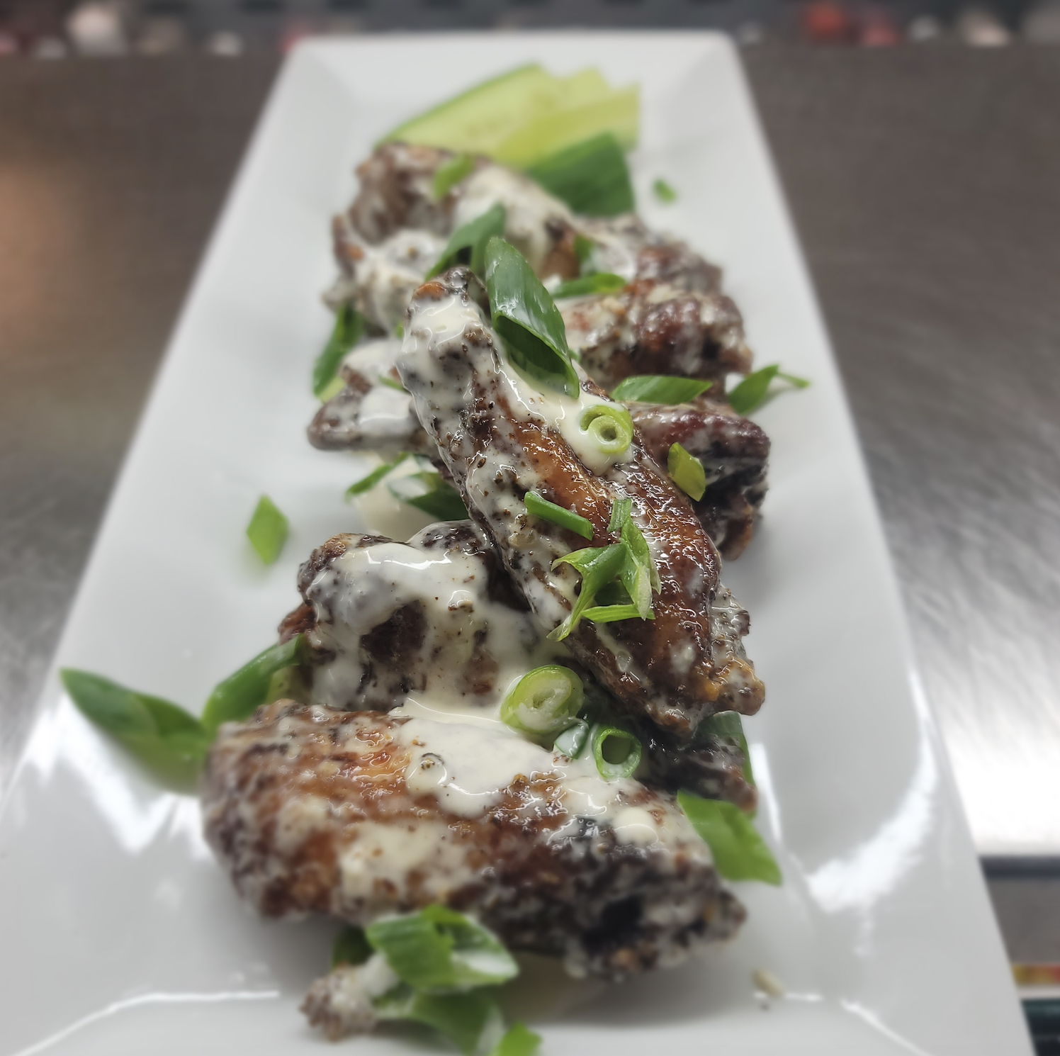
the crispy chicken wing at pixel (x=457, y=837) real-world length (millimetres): 85
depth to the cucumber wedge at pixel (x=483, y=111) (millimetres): 394
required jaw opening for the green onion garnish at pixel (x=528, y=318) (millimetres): 11
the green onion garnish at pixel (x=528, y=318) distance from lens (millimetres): 226
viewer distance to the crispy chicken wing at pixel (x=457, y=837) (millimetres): 200
